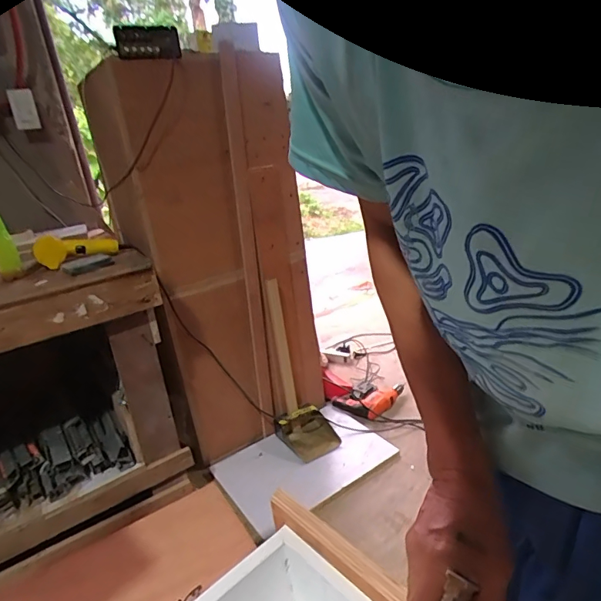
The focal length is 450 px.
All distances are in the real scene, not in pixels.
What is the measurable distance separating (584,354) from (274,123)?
1280mm

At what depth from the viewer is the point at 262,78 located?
4.253ft

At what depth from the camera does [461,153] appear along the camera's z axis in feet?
0.66

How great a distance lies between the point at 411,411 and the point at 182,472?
845mm

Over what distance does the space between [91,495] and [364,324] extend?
5.100 feet

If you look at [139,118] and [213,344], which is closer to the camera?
[139,118]

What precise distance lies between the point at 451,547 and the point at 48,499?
1.17 m

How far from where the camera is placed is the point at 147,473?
1.27m

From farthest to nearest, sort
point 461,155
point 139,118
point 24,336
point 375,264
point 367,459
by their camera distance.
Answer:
1. point 367,459
2. point 139,118
3. point 24,336
4. point 375,264
5. point 461,155

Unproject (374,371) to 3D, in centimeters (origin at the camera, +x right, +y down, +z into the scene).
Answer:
(33.3, 31.9, 202.0)

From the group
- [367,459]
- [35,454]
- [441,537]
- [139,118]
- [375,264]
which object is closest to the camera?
[441,537]

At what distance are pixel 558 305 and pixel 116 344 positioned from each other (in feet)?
3.65

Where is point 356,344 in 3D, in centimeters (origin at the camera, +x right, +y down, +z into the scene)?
(26.9, 21.3, 214.8)

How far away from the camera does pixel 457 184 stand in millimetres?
216

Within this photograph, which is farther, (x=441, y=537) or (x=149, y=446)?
(x=149, y=446)

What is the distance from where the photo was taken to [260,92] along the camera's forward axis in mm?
1296

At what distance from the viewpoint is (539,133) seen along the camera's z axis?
0.17m

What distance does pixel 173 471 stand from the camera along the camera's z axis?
1.33 metres

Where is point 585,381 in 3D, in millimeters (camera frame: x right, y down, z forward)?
(149, 42, 233)

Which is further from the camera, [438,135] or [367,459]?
[367,459]

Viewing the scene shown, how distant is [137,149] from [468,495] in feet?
3.52

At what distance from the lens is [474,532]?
35.3 cm

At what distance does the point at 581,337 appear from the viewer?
21.9 centimetres
